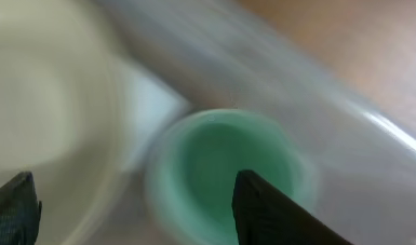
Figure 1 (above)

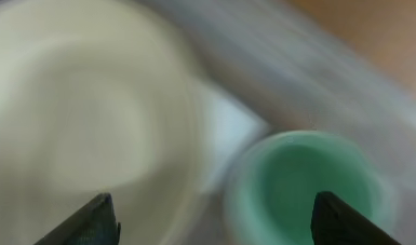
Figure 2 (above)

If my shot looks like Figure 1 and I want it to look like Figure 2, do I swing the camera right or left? left
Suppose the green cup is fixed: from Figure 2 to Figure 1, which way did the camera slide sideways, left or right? right
